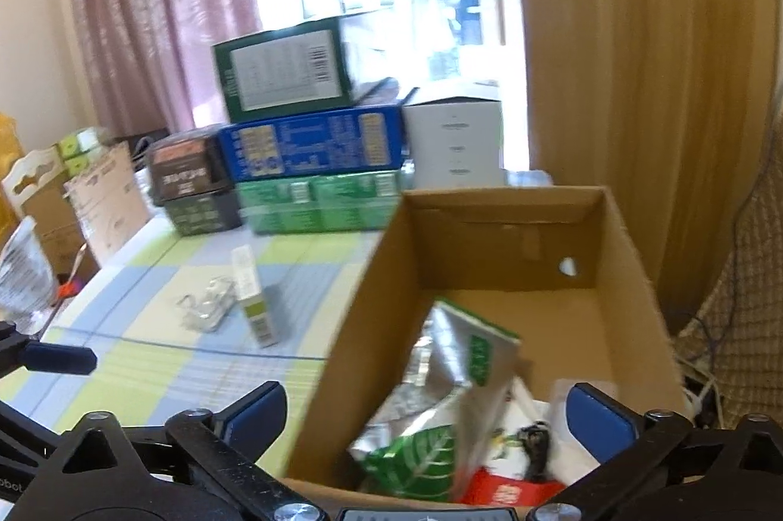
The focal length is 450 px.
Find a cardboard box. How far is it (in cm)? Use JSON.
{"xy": [452, 119], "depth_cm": 55.2}
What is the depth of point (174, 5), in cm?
118.1
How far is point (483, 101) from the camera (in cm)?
53.5
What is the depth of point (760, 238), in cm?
63.2
